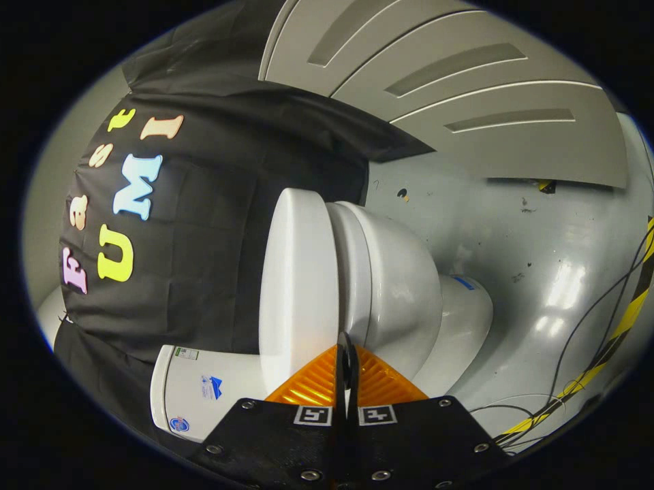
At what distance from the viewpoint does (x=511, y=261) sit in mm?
337

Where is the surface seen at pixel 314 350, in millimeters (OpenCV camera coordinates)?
(-10, 78, 131)

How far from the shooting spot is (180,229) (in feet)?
2.973

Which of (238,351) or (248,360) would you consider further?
(238,351)

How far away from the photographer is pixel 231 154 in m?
0.937

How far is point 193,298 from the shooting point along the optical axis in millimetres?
931

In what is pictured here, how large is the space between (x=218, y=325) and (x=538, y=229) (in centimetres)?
128.2

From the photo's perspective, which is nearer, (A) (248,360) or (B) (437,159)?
(A) (248,360)

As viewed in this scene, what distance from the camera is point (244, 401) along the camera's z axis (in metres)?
0.064

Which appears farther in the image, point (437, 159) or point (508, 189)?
point (437, 159)

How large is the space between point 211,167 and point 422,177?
93.0 cm

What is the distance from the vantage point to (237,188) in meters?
0.961

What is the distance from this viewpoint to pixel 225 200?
3.126 feet

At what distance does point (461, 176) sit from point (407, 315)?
1.707 feet

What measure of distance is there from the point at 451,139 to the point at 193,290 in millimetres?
1165

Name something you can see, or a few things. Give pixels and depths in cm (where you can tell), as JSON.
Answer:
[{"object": "small blue label", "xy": [464, 282]}, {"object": "toilet lid", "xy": [297, 286]}, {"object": "bowl", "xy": [399, 292]}, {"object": "white ceramic toilet tank", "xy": [198, 391], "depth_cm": 29.8}]

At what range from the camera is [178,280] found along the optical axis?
0.910 m

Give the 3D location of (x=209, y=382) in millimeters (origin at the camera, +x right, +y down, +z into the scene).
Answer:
(-264, 328, 335)
